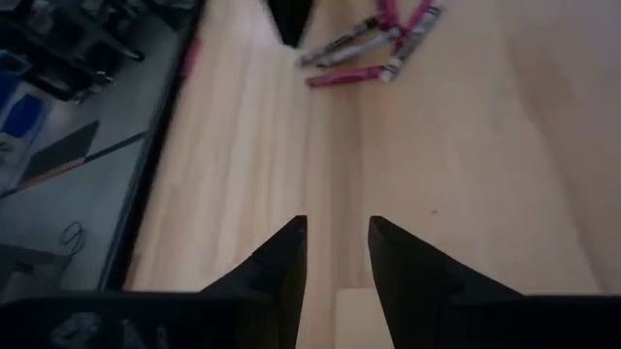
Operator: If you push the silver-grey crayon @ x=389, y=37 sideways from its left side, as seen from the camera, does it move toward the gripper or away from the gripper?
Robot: away from the gripper
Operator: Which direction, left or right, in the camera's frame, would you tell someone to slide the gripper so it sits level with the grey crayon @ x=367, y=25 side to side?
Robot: right
